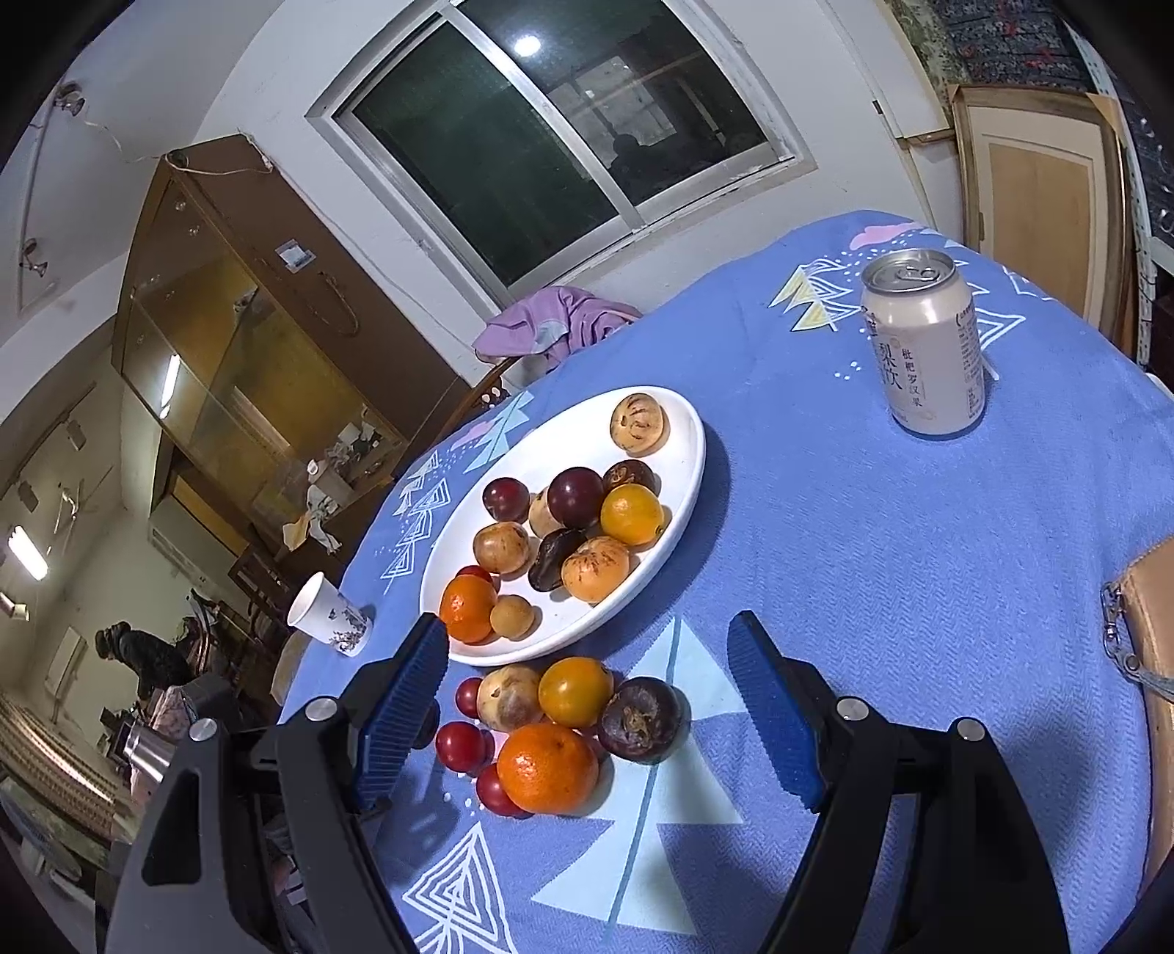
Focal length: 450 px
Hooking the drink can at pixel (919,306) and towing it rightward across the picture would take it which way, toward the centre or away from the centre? away from the centre
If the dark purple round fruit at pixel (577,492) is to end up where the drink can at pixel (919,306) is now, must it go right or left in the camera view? right
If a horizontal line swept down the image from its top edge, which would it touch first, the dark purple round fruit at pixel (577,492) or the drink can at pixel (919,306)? the drink can
